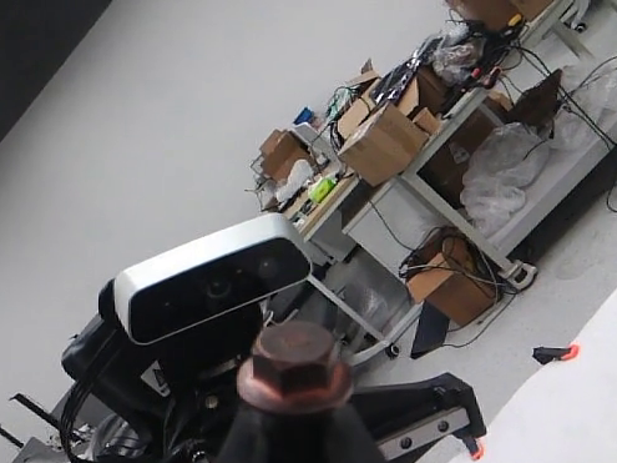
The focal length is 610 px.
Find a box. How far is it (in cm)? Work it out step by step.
Pixel: (388, 142)
Opposite edges: (358, 174), (407, 118)
Apparent span = √((407 − 358)² + (174 − 118)²) = 74 px
Actual span ≈ 31.0 cm
Distance from the camera = focal length × actual span ÷ apparent span = 610 × 31.0 ÷ 74 = 255.5 cm
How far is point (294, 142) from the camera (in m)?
4.089
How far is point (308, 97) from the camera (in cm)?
410.7
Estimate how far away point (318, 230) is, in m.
3.262
